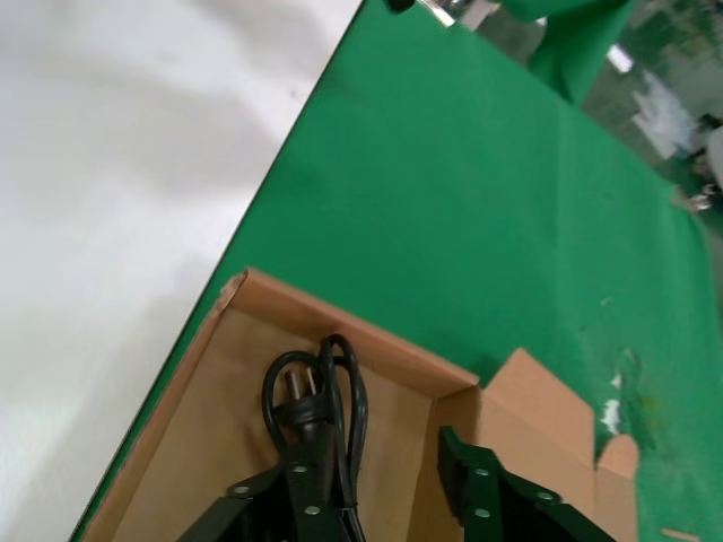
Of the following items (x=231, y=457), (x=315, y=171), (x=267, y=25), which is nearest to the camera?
(x=231, y=457)

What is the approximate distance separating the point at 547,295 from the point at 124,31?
1.439 ft

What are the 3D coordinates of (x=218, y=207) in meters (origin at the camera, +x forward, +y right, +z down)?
(0.316, -0.104, -0.048)

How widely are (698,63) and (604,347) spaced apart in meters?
4.434

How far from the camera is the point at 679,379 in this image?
50.2 centimetres

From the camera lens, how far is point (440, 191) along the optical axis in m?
0.438

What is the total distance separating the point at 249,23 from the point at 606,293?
0.465 m

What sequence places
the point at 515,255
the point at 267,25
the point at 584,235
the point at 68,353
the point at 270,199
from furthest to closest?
the point at 584,235 > the point at 515,255 > the point at 267,25 > the point at 270,199 > the point at 68,353

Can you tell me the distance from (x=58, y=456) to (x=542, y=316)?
1.311ft

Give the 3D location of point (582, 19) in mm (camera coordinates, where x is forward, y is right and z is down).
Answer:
(1164, 581, -677)

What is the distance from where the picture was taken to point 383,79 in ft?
1.509

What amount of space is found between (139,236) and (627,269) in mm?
535

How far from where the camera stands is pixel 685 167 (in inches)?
110.11

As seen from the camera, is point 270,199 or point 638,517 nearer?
point 270,199

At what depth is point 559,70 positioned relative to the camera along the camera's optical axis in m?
1.226

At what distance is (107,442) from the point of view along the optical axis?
23.3 centimetres

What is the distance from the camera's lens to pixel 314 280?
0.335 m

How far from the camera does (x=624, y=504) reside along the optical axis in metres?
0.391

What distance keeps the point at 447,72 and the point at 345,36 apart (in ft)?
0.446

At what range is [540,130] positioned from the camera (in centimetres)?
57.2

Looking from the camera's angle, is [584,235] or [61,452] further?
[584,235]

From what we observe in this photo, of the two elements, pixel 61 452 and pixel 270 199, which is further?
pixel 270 199

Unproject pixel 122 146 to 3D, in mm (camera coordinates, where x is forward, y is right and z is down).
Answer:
(295, -162, -86)
